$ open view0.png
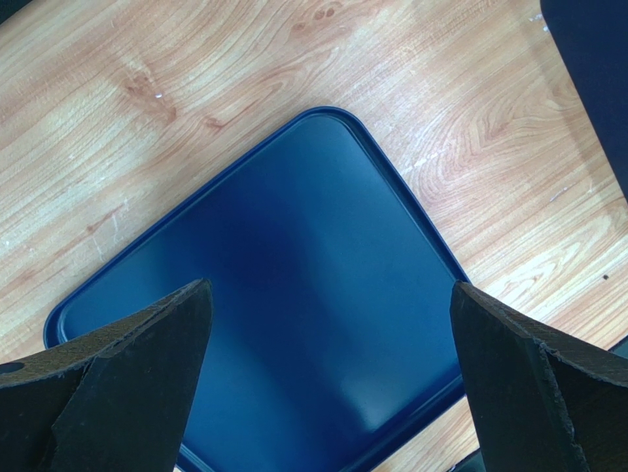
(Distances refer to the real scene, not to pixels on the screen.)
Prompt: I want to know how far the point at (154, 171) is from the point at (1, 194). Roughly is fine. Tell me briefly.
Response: Close to 3 in.

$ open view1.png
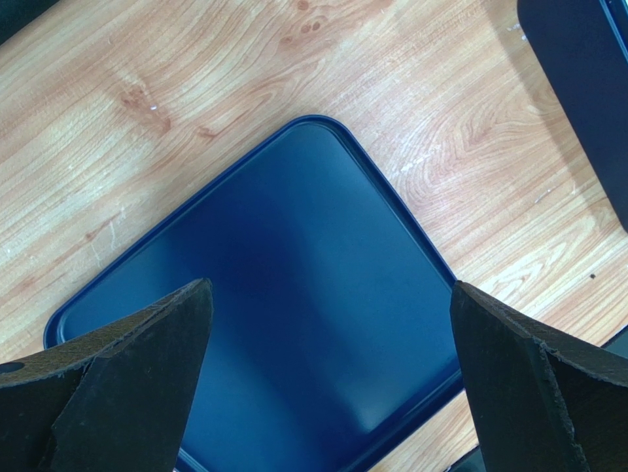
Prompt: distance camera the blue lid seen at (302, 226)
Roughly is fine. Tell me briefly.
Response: Depth: 9 in.

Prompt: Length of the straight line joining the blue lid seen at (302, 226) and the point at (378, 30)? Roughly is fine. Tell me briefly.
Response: Somewhere around 4 in.

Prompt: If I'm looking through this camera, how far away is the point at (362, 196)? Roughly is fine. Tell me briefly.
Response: Maybe 9 in.

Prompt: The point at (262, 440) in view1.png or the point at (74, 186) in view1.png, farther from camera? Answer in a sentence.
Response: The point at (262, 440) in view1.png is farther.

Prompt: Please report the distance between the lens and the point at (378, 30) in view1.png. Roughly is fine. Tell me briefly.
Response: Depth: 8 in.

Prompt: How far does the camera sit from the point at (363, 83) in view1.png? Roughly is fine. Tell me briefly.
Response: Looks like 9 in.

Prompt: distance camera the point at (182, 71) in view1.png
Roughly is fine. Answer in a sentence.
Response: The depth is 8 in.

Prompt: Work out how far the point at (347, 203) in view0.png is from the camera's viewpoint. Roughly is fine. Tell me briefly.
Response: 9 in, roughly.

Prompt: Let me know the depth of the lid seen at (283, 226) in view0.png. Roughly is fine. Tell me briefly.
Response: About 9 in.

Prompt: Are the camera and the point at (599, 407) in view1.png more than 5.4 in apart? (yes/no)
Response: no

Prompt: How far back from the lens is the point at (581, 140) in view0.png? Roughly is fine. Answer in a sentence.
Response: It's 9 in away.

